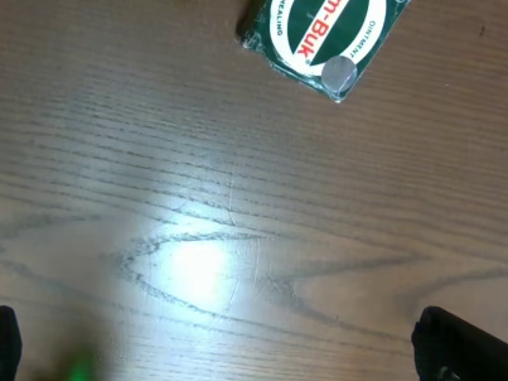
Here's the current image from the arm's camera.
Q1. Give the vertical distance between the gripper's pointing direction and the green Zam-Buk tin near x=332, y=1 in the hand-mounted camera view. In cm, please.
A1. 6.6 cm up

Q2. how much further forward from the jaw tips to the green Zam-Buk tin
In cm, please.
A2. 13.5 cm

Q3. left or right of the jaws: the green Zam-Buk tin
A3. Right

